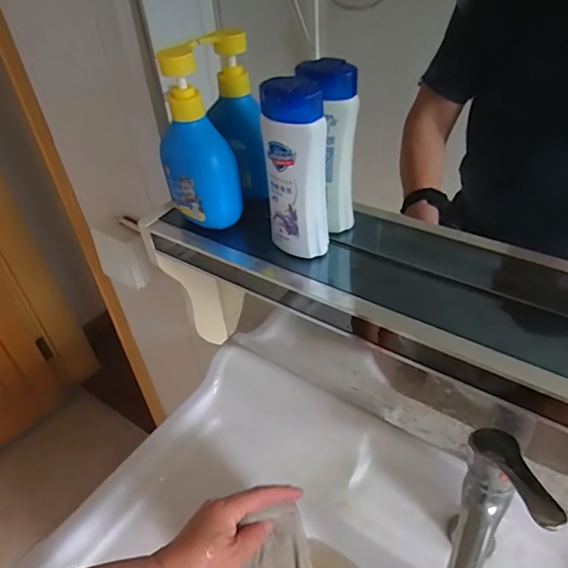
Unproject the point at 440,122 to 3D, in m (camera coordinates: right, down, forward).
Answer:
(0.269, -0.278, 0.820)

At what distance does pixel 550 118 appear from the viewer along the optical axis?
82.1 centimetres

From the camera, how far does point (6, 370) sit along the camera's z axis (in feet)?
4.97

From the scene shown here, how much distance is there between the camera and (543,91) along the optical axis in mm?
791

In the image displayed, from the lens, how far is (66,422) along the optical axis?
5.567 feet

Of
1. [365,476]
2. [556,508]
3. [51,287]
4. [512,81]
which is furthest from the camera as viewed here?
[51,287]

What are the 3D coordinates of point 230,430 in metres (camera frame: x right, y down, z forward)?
(-0.078, 0.212, 0.689)

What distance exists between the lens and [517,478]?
1.298 ft

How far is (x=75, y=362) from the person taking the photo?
1669 millimetres

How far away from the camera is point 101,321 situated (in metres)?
1.84

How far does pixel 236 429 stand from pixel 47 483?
4.168 ft

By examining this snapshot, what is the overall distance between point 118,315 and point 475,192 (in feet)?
2.53

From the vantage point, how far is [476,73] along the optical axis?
78.8cm

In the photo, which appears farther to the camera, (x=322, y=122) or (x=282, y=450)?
(x=282, y=450)

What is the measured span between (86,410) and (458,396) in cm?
140.1

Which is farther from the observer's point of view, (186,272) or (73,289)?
(73,289)

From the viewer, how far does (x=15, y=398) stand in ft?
5.08

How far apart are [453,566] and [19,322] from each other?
4.837ft

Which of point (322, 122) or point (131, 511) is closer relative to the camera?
point (322, 122)

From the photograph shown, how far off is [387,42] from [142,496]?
1.66 meters

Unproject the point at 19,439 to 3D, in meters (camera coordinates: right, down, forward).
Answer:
(-0.905, 0.531, 1.628)

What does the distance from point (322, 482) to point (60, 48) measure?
891 millimetres

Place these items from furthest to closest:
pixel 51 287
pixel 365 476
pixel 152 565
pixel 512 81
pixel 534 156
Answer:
1. pixel 51 287
2. pixel 534 156
3. pixel 512 81
4. pixel 365 476
5. pixel 152 565
